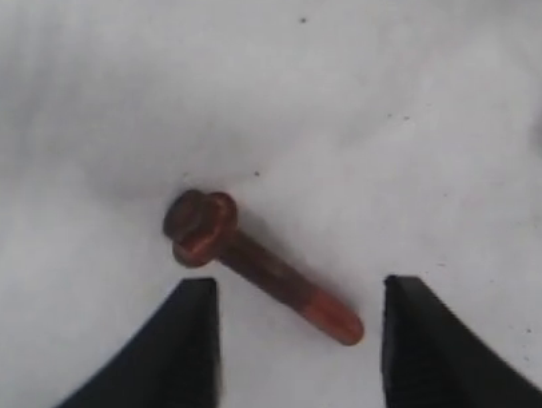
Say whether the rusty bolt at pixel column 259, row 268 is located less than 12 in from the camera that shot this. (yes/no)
yes

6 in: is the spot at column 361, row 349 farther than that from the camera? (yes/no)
yes

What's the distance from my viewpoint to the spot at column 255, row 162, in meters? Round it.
about 0.17 m

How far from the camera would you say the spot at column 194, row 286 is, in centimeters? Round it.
about 11 cm

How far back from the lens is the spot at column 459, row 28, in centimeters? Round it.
about 18 cm

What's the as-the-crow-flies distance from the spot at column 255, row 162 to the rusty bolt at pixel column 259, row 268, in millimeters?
about 28 mm

